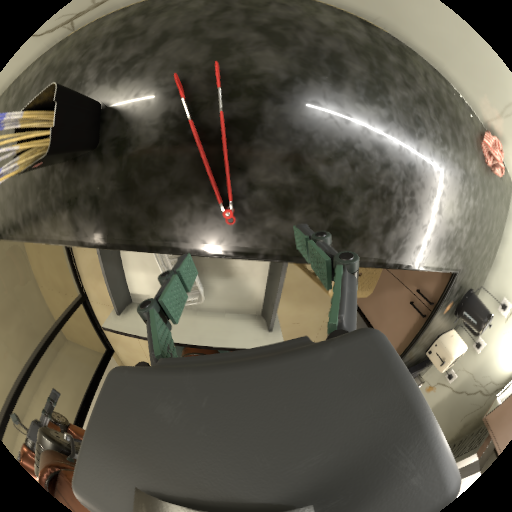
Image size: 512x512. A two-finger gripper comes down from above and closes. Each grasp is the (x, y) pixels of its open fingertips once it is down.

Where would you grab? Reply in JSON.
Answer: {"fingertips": [[191, 144], [233, 133]]}

